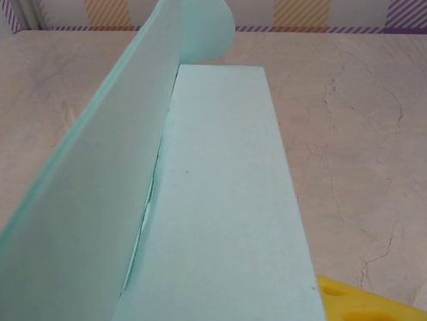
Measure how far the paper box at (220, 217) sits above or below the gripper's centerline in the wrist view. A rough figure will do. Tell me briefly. Shift 28 millimetres up to line up.
